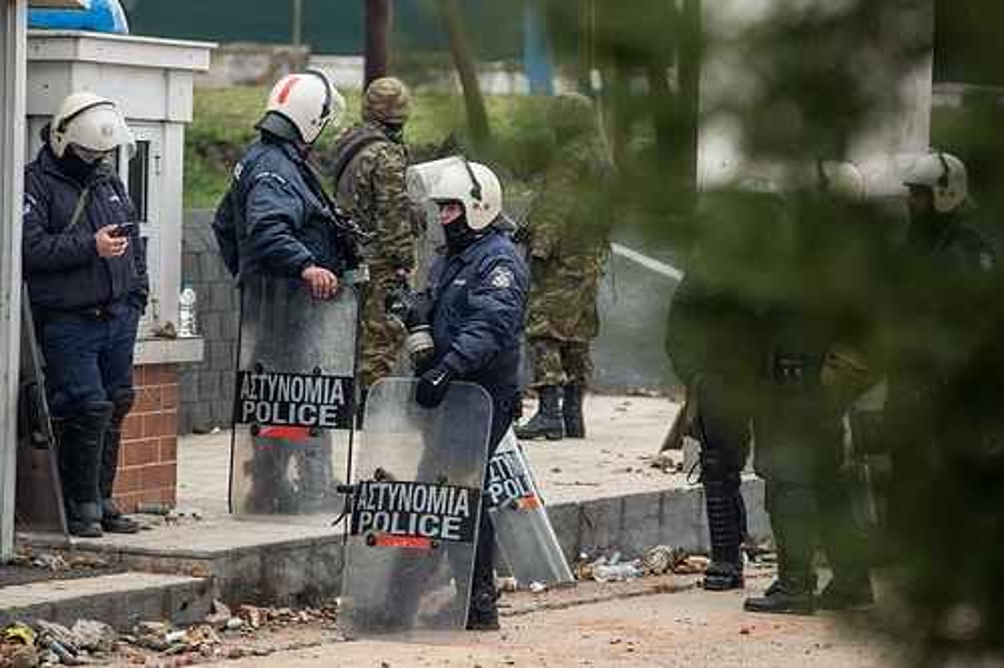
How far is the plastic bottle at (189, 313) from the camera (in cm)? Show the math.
Edge pixels: (188, 283), (187, 337)
True size ~ 24.6 cm
Size in the image = sqrt((188 - 187)**2 + (337 - 283)**2) = 54 px
Focal length ~ 4100 px
Distance from the camera = focal length * true size / size in the image = 4100 * 24.6 / 54 = 1867.8 cm
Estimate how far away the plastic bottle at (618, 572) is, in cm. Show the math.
Edge pixels: (592, 573), (643, 571)
True size ~ 23.9 cm
Size in the image = sqrt((643 - 592)**2 + (573 - 571)**2) = 51 px
Distance from the camera = focal length * true size / size in the image = 4100 * 23.9 / 51 = 1921.4 cm
